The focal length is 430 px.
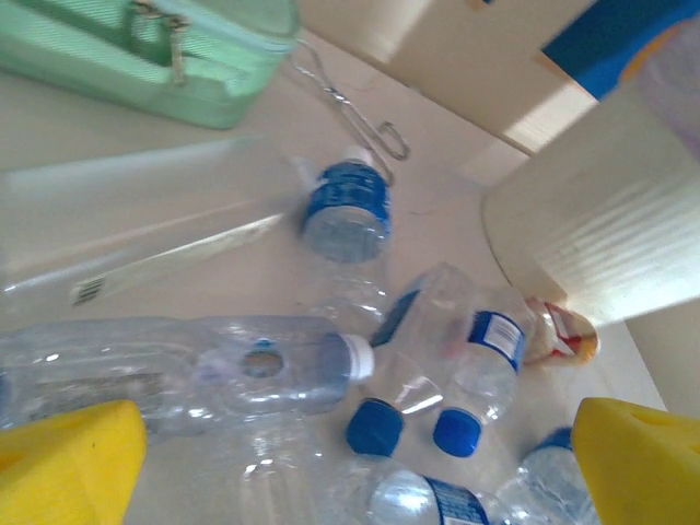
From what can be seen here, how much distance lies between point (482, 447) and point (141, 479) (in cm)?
25.3

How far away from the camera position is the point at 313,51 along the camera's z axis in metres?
0.473

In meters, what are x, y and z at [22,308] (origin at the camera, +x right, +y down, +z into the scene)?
(-0.133, 0.019, 0.172)

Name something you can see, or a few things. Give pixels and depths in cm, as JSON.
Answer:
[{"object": "crushed white-capped bottle", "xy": [219, 366], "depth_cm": 19.1}]

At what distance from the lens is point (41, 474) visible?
65 millimetres

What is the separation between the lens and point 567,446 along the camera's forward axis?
332mm

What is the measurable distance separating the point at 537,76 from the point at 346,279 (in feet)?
1.897

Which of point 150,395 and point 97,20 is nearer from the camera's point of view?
point 150,395

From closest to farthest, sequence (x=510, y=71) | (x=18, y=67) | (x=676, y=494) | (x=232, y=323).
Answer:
(x=676, y=494), (x=232, y=323), (x=18, y=67), (x=510, y=71)

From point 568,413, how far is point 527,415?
0.249ft

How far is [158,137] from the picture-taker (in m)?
0.292

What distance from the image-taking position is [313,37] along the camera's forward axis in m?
0.490

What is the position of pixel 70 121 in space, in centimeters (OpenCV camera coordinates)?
(-17.0, -8.5, 25.8)

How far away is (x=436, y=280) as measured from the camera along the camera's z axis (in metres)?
0.330

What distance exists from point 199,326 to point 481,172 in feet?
1.656

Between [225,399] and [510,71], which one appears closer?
[225,399]

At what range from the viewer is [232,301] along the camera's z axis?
0.268 m

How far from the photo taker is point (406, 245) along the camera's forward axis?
16.06 inches
